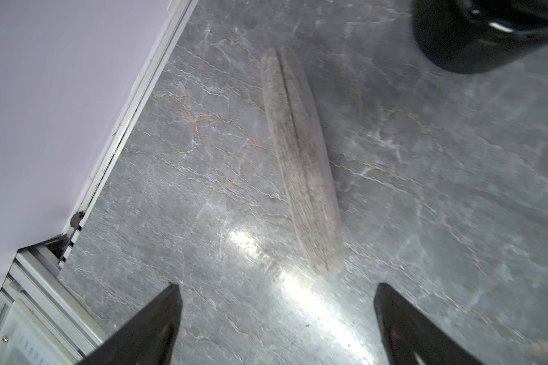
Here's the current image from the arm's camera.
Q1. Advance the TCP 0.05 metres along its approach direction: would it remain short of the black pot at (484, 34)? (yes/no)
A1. yes

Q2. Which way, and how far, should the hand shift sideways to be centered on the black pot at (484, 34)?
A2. right: 0.12 metres

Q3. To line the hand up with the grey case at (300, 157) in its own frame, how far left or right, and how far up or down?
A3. right: 0.02 metres and up: 0.04 metres

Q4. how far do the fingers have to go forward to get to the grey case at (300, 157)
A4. 0.06 metres

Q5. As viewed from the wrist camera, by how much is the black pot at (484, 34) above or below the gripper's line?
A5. up: 0.11 metres

